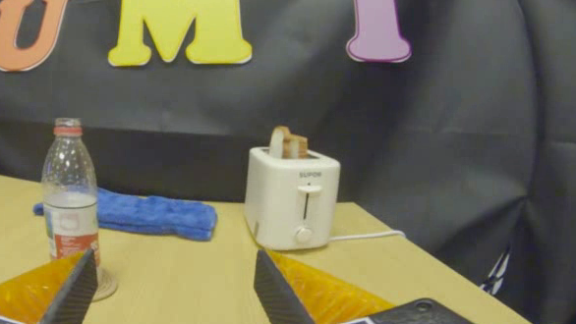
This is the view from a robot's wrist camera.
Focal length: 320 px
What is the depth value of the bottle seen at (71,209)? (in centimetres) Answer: 26.4 cm
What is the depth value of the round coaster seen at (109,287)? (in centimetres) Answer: 33.0 cm
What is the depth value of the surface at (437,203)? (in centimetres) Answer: 73.5 cm
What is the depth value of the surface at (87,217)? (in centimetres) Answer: 28.2 cm
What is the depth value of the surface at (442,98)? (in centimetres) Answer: 68.7 cm
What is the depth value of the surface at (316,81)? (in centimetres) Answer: 67.7 cm
